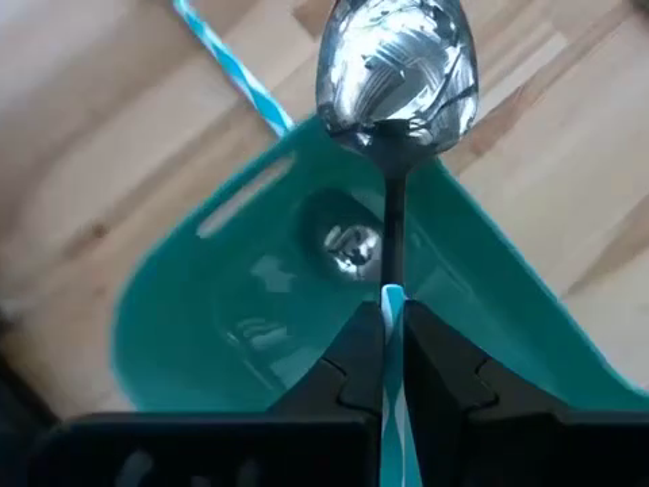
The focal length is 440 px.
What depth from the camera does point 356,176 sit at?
0.228 metres

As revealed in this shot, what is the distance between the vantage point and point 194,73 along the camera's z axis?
0.230 meters

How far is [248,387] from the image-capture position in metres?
0.216

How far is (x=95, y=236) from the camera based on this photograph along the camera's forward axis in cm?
22.4

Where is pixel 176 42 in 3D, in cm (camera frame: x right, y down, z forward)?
(-7.6, -10.3, 23.0)

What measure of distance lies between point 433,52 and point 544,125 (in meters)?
0.180

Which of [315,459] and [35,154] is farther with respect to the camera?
[35,154]

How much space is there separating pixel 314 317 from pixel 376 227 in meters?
0.056

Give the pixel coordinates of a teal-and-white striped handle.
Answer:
[392, 345]

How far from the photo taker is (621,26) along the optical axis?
0.249m

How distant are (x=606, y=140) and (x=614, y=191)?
0.031 meters

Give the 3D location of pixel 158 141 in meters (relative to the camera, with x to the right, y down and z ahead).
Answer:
(-0.083, -0.052, 0.228)

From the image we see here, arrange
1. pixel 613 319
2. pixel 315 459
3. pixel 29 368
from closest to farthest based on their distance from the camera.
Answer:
pixel 315 459 → pixel 29 368 → pixel 613 319

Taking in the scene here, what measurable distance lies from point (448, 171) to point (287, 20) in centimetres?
11.7

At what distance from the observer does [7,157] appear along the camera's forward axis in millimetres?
222

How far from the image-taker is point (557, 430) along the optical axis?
0.037 meters

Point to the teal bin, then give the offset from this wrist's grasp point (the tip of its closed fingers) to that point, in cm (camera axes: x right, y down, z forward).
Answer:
(230, 338), offset (-6.4, 2.7, 11.3)

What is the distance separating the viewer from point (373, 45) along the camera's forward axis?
0.098 m

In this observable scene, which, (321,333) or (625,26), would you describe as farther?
(625,26)
